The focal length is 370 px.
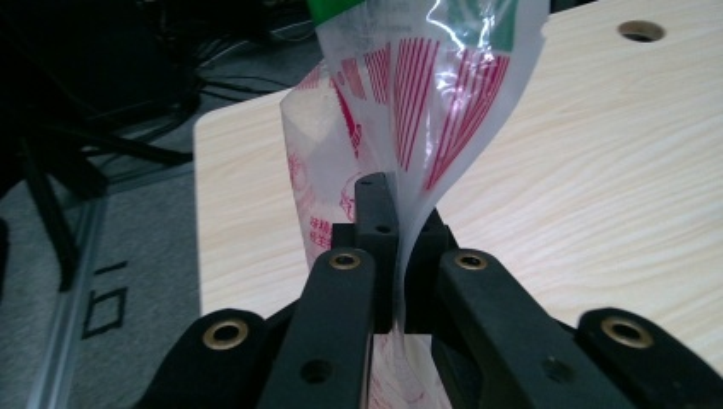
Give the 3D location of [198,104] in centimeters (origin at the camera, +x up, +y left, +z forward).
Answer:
(39.4, 63.8, 145.8)

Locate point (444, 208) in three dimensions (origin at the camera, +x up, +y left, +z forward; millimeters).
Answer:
(-4, -75, 327)

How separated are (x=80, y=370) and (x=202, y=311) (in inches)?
34.20

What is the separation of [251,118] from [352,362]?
41.7cm

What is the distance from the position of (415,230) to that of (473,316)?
27mm

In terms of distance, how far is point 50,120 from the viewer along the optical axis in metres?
1.026

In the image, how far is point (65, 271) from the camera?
1033 millimetres

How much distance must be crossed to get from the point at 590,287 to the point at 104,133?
1315mm

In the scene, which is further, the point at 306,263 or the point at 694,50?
the point at 694,50

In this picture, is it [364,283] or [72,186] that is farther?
[72,186]

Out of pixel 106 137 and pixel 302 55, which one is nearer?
pixel 106 137

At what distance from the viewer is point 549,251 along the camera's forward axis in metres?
0.291

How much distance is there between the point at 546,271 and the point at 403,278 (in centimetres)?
24.0

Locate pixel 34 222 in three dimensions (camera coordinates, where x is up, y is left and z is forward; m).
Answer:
(-0.060, 1.053, 1.186)

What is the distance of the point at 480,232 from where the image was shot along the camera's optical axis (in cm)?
30.8

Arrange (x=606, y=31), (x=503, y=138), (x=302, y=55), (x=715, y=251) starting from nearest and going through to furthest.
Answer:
(x=715, y=251) → (x=503, y=138) → (x=606, y=31) → (x=302, y=55)

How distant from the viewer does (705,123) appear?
350 millimetres

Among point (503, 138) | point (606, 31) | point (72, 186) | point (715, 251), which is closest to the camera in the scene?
point (715, 251)

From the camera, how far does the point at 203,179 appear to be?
0.380 meters

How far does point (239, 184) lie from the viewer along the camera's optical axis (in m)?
0.370

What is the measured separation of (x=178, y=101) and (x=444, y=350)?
1529 mm

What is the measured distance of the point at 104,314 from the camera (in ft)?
3.182

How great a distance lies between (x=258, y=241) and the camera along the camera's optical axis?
328 millimetres
